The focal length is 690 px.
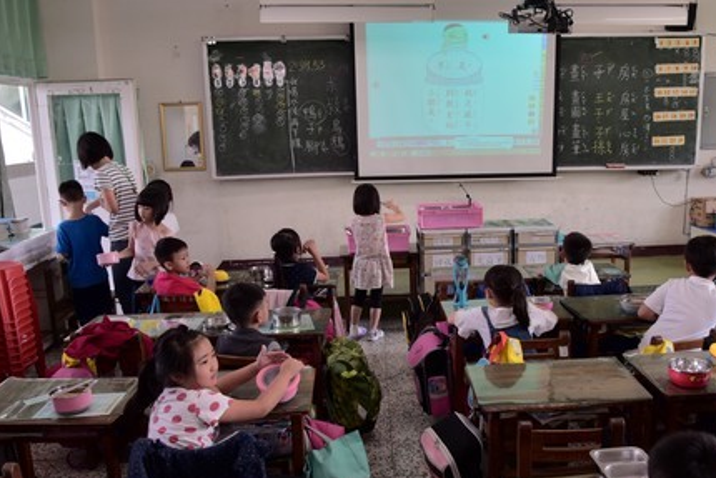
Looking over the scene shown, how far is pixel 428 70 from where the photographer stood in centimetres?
642

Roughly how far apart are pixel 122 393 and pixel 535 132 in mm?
4974

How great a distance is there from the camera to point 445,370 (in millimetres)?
3643

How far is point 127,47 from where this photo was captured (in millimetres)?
6544

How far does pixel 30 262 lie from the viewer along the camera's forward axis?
5128mm

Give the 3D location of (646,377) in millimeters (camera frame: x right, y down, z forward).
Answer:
(1102, 527, 2536)

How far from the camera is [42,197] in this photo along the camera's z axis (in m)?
6.39

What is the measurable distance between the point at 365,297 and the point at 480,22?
2.92 metres

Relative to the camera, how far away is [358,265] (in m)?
5.02

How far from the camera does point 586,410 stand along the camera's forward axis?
2.48 metres

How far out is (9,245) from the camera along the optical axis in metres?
4.91

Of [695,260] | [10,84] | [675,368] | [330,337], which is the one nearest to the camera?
[675,368]

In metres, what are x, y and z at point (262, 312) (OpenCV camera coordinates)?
(-0.44, 0.34, 3.20)

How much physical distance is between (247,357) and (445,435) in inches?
34.8

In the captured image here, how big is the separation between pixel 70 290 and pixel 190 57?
2.44m

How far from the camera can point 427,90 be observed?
21.2ft

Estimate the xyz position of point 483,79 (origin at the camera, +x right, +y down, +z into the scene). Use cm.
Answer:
(119, -151, 646)

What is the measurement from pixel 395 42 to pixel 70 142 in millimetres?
3040

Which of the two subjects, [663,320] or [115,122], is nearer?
[663,320]

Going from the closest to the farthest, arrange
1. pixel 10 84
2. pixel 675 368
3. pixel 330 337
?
pixel 675 368
pixel 330 337
pixel 10 84

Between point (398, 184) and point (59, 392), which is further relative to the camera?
point (398, 184)

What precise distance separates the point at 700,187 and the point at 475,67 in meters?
2.67

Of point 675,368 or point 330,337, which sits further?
point 330,337
